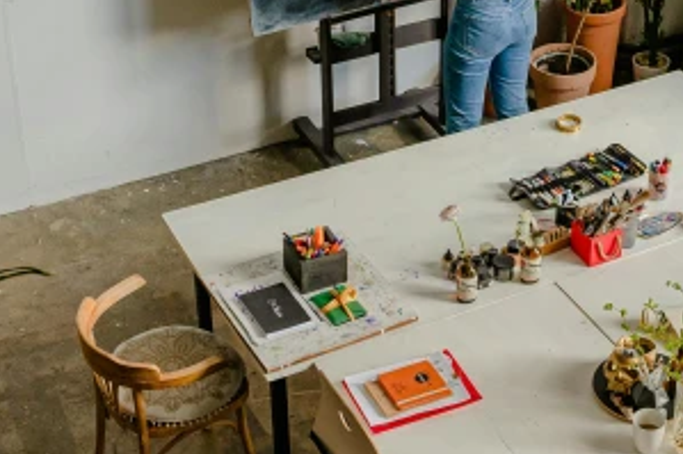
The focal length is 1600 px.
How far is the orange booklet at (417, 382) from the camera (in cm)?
459.4
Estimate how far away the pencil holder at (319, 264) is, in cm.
493.8
